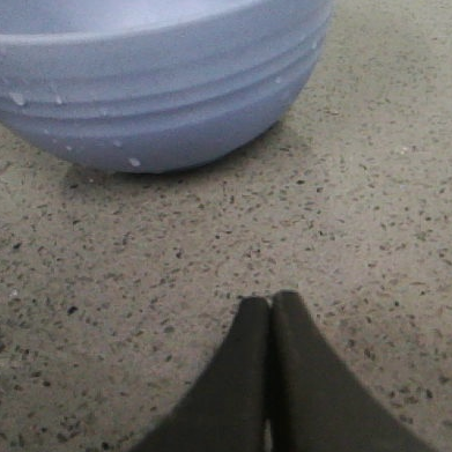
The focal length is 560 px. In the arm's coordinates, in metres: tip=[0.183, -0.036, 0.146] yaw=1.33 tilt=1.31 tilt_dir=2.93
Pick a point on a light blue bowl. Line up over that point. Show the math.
Light blue bowl: at (138, 44)
Going straight down, the gripper lands at: (294, 424)
Error right in the image ≈ -0.031 m
Error up in the image ≈ 0.067 m
Image right, in the arm's axes = (cos(yaw), sin(yaw)) = (cos(1.33), sin(1.33)) = (0.238, 0.971)
Image up, in the arm's axes = (-sin(yaw), cos(yaw)) = (-0.971, 0.238)
Move = error right · image right + error up · image up = -0.031 · (0.238, 0.971) + 0.067 · (-0.971, 0.238) = (-0.072, -0.014) m
Goal = tip + move = (0.183, -0.036) + (-0.072, -0.014) = (0.111, -0.050) m
Distance to move = √((-0.072)² + (-0.014)²) = 0.073 m
Already lined up (within 0.02 m)? 0.073 ≥ 0.02, so no
